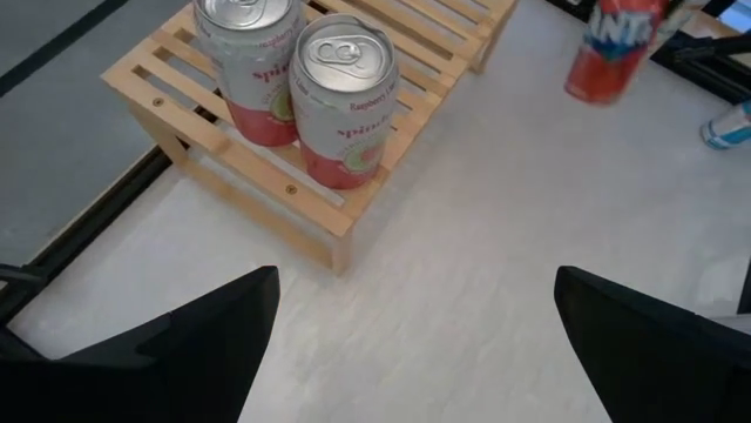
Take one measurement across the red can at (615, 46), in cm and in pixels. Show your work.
Real size ~ 6.2 cm
Edge pixels: (586, 32), (640, 58)
Size in pixels = sqrt((640 - 586)**2 + (58 - 32)**2) = 60 px
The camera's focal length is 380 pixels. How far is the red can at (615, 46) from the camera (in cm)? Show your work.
Distance = focal length * real size / size in pixels = 380 * 6.2 / 60 = 39.3 cm
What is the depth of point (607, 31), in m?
0.387
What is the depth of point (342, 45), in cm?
20.6
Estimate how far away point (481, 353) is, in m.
0.441
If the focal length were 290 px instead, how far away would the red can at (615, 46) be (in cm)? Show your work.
Distance = focal length * real size / size in pixels = 290 * 6.2 / 60 = 30.0 cm
